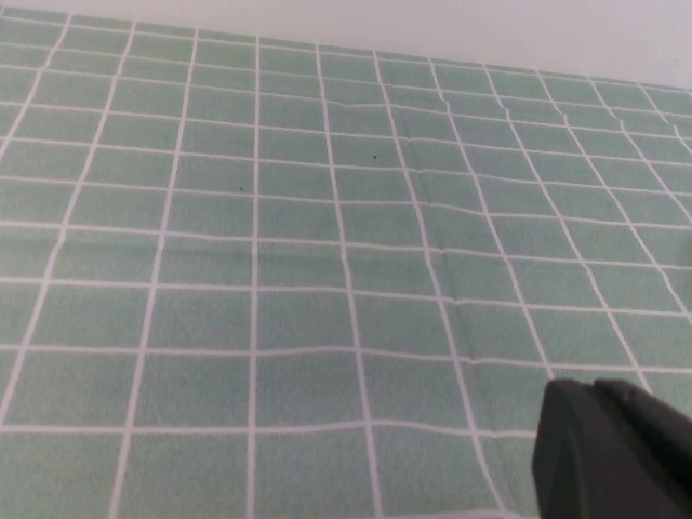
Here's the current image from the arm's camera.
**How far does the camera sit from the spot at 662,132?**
0.508 m

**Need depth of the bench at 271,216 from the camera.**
0.380 m

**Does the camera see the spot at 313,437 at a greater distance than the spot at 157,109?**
No

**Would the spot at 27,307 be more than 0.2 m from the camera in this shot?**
Yes

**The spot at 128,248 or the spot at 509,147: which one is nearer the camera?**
The spot at 128,248

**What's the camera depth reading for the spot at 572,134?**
0.497 m

